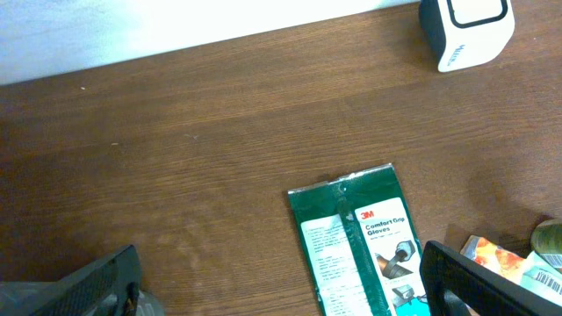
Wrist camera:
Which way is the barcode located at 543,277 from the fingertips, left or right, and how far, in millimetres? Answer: right: 281
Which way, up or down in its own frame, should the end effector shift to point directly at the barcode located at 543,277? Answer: down
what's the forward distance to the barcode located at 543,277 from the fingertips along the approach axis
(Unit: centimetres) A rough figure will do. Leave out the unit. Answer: 15
